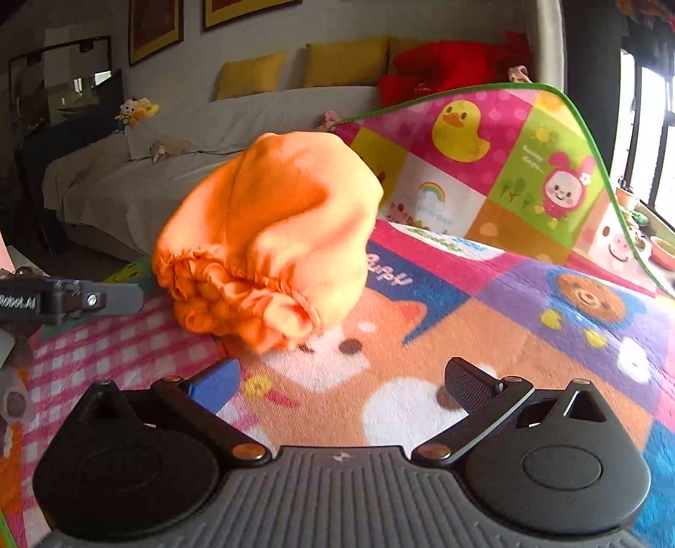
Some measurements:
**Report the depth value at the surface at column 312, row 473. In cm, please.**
Estimated at 5 cm.

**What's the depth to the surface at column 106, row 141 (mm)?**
I'd estimate 1585 mm.

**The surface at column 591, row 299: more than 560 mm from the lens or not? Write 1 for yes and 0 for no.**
0

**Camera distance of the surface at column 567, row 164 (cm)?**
The camera is 42 cm from the surface at column 567, row 164.

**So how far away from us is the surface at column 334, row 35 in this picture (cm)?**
Depth: 116 cm.

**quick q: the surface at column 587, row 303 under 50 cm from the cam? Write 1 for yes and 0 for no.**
1

